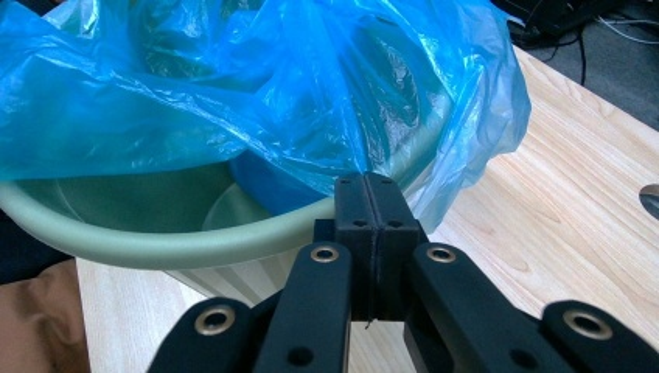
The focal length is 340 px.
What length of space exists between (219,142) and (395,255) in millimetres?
112

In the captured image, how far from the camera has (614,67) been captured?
4.562 ft

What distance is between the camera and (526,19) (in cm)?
138.5

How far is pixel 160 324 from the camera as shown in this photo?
0.918 ft

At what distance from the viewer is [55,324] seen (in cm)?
32.5

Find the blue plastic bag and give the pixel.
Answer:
[311, 100]

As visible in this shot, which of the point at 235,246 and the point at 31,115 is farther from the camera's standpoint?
the point at 31,115

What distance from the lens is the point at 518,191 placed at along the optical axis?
1.118 ft

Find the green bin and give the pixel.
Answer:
(139,241)

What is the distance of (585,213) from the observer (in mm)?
323

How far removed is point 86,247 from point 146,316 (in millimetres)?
208

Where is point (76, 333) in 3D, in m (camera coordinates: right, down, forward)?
(-0.246, 0.144, 0.327)

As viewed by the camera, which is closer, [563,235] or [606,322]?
[606,322]

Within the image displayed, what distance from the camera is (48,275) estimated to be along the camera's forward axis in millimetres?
388

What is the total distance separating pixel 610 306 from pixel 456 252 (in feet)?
0.972

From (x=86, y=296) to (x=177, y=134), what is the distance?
0.758 feet

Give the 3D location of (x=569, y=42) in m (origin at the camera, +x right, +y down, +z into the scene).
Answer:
(1.076, -0.641, 1.498)

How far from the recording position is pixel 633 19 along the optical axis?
1.573m

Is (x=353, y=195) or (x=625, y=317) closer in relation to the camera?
(x=353, y=195)
